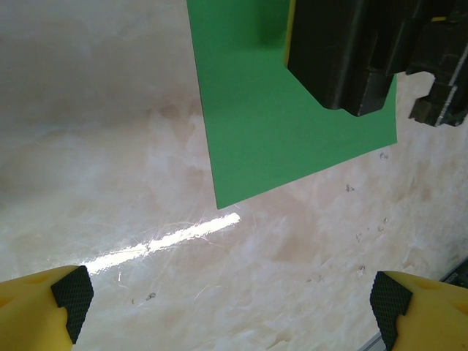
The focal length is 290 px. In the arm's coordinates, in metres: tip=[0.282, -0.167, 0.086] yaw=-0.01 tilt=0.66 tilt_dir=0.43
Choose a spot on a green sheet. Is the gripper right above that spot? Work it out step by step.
Green sheet: at (272, 137)
Spot straight below the gripper: (151, 220)
Gap right in the image ≈ 0.082 m
Gap up in the image ≈ 0.042 m
Image right, in the arm's axes = (cos(yaw), sin(yaw)) = (cos(-0.01), sin(-0.01)) = (1.000, -0.010)
Image up, in the arm's axes = (-sin(yaw), cos(yaw)) = (0.010, 1.000)
Move = gap right × image right + gap up × image up = 0.082 × (1.000, -0.010) + 0.042 × (0.010, 1.000) = (0.082, 0.041) m
New position = tip + move = (0.282, -0.167) + (0.082, 0.041) = (0.364, -0.126) m
Length of the move = √(0.082² + 0.041²) = 0.092 m
Lined up (within 0.02 m)? 0.092 ≥ 0.02, so no
